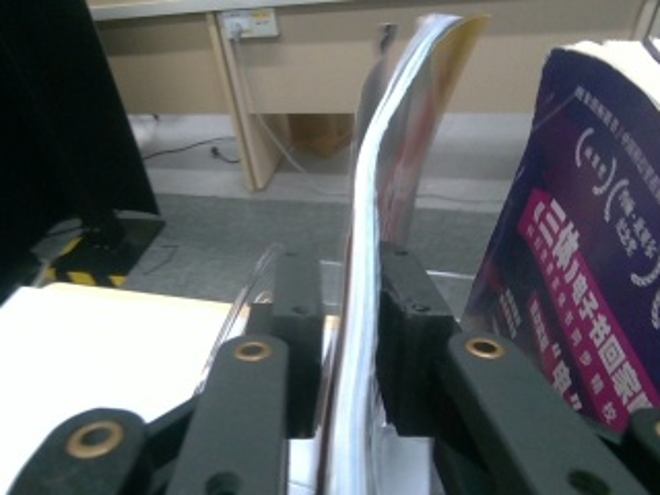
Give the pixel coordinates of the purple book. Write 'can't see it' for anything that's not in the picture. (x=607, y=269)
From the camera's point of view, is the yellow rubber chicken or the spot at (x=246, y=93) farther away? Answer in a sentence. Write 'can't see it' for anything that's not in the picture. can't see it
